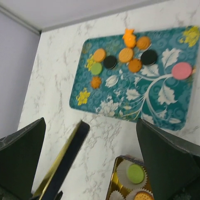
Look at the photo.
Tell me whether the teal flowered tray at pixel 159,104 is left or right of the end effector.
right
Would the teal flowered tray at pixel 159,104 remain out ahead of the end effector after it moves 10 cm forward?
Yes
